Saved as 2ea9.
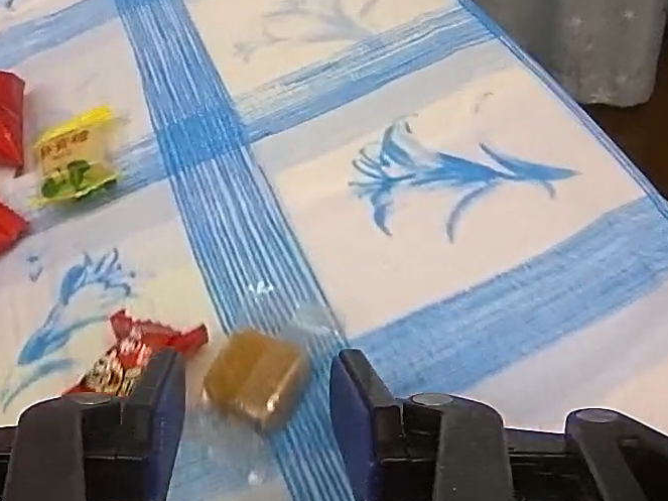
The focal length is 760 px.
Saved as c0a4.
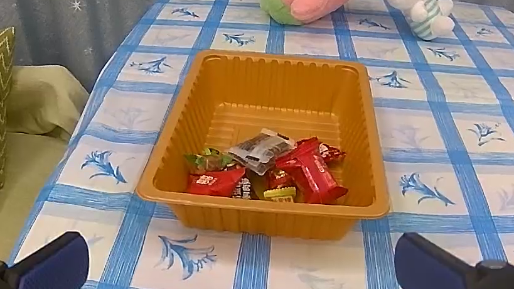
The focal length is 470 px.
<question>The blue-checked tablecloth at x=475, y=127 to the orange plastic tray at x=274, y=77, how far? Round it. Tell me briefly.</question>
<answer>28 cm</answer>
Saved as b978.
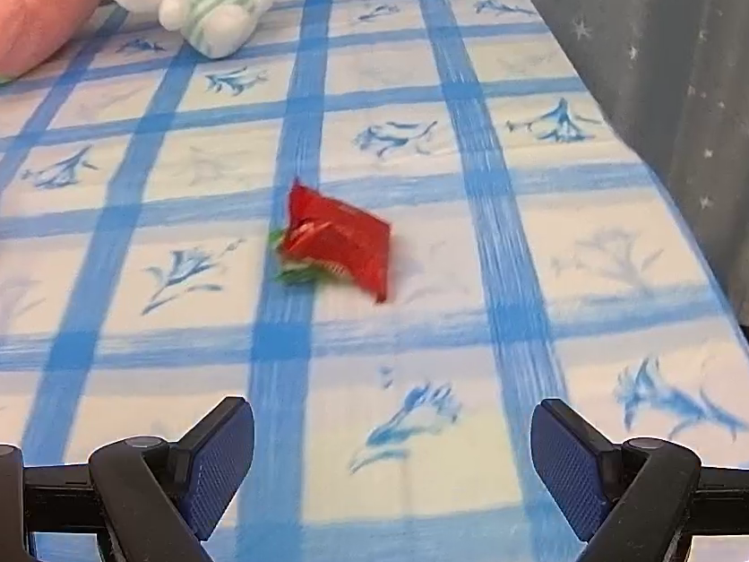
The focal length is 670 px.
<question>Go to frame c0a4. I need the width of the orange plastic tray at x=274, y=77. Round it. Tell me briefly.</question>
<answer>My estimate is 21 cm.</answer>
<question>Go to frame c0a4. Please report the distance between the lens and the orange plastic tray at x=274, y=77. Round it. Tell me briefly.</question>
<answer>59 cm from the camera.</answer>
